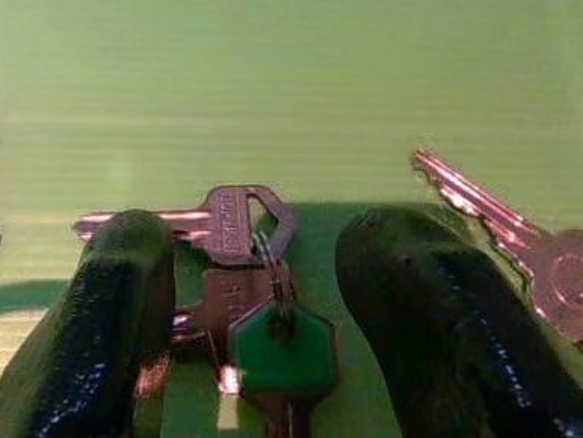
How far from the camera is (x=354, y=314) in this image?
0.386ft

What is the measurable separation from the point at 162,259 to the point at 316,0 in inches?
3.53

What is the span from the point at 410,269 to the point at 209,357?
2.16 inches

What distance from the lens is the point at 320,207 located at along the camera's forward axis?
0.448 ft

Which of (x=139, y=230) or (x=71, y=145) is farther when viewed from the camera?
(x=71, y=145)

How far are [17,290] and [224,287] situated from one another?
4.2cm

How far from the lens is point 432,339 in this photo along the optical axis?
0.074 meters

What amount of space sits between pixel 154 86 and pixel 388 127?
5.6cm

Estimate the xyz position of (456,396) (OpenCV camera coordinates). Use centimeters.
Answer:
(1.8, 2.0, 7.1)

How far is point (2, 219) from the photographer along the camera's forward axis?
0.403 ft

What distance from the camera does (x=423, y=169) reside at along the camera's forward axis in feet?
0.476

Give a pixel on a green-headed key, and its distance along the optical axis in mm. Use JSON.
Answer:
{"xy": [275, 352], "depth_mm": 116}

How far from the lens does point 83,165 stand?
0.130 metres

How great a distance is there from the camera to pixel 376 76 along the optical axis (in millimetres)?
153

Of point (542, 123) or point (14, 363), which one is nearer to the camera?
point (14, 363)

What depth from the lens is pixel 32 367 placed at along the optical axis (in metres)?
0.064

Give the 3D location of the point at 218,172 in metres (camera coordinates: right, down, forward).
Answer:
(-0.017, -0.010, 0.135)

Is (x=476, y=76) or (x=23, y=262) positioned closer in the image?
(x=23, y=262)
